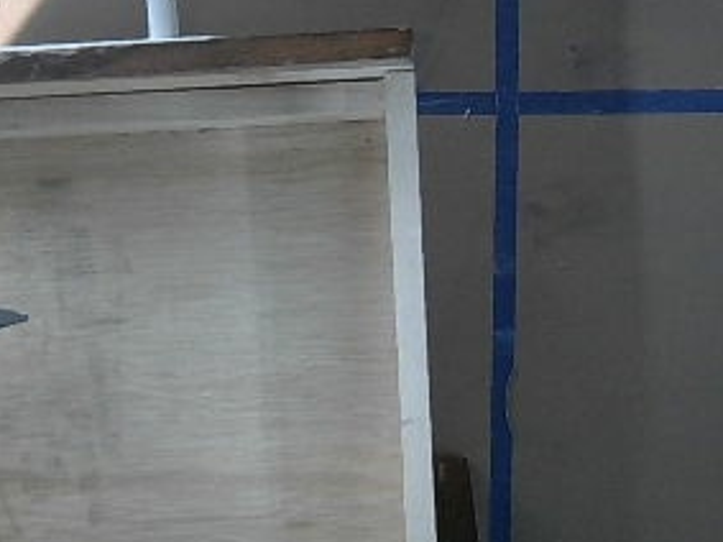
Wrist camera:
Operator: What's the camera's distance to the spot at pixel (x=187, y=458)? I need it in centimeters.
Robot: The depth is 41.6 centimeters.
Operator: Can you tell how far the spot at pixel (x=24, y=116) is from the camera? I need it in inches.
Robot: That's 14.9 inches.
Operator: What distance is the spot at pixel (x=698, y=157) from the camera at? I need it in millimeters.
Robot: It's roughly 511 millimeters from the lens.
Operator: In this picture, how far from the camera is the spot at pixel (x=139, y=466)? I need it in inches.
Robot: It's 16.4 inches away.
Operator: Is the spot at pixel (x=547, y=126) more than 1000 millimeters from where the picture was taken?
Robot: No.
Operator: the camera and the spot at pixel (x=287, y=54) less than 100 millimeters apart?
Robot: No.
